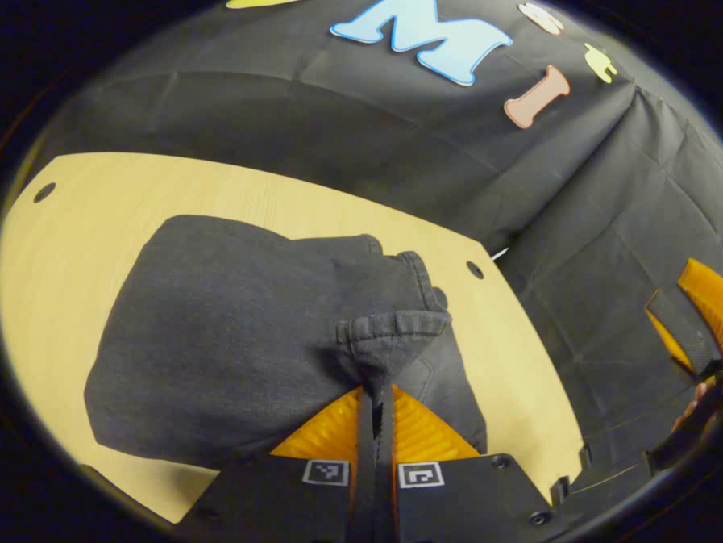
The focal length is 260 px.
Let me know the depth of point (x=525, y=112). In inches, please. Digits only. 16.5
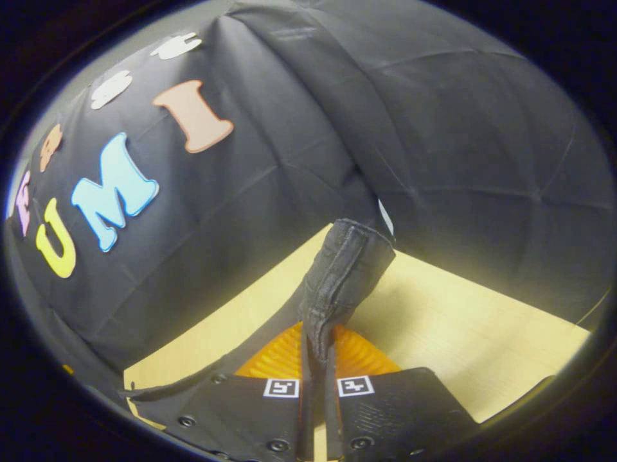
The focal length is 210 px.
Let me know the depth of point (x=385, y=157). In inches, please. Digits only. 20.5
